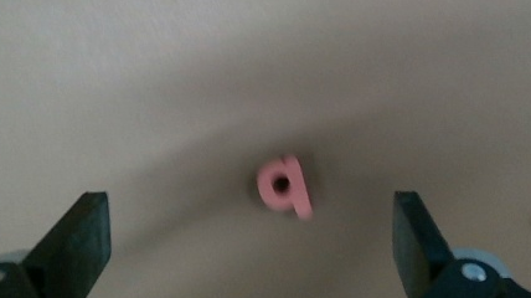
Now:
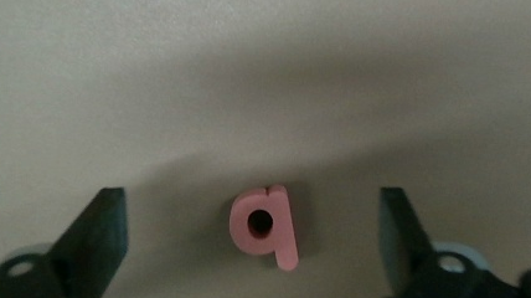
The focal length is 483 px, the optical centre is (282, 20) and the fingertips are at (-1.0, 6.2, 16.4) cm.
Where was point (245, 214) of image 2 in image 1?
[269, 179]
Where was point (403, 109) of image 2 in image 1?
[376, 89]
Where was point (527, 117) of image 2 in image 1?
[467, 88]
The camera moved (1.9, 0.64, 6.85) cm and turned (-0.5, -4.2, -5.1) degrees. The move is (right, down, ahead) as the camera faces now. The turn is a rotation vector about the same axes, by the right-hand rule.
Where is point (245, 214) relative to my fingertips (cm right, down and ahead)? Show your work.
Same point in image 1: (269, 179)
Lens distortion: small
With the camera's turn undone = (269, 179) rotated by (0.5, 4.2, 5.1) degrees = (291, 174)
Disparity in x = 291 − 245 = 46 px
Pixels from centre = 291 − 282 = 9 px
Depth = (focal length × move right − pixels from centre × move ahead) / disparity = (483 × 1.9 − 9 × 6.85) / 46 = (917.7 − 61.65) / 46 = 856.05 / 46 = 18.6 cm
Right of the camera = (x − centre x) × depth / focal length = (245 − 282) × 18.6 / 483 = -1.4 cm
Down from the camera = (y − centre y) × depth / focal length = (214 − 20) × 18.6 / 483 = 7.5 cm
From the fingertips = (right, down, depth) − fingertips = (-1.4, 7.5, 18.6) − (-1.0, 6.2, 16.4) = (-0.4, 1.3, 2.2) cm
Is that point where the fingertips would close? no
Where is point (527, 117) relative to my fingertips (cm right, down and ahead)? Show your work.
Same point in image 1: (467, 88)
Lens distortion: small, but the shift is too small to rely on once the turn is undone
Estimated depth ≈ 20.2 cm
Right of the camera ≈ 10.4 cm
Down from the camera ≈ 4.1 cm
From the fingertips = (right, down, depth) − fingertips = (10.4, 4.1, 20.2) − (-1.0, 6.2, 16.4) = (11.4, -2.1, 3.8) cm
Is that point where the fingertips would close? no
